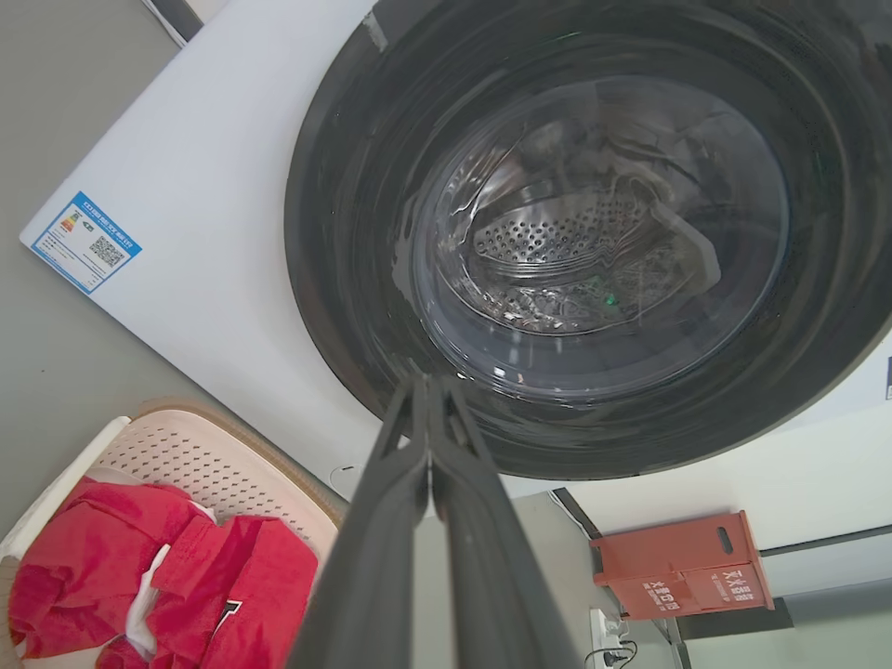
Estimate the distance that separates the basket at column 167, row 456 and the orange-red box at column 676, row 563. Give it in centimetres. Roughly 146.4 centimetres in a straight line.
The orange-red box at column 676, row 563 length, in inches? Maybe 18.4 inches.
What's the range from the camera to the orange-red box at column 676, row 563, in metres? Approximately 1.332 metres.
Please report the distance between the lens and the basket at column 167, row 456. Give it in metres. 0.414 metres from the camera.
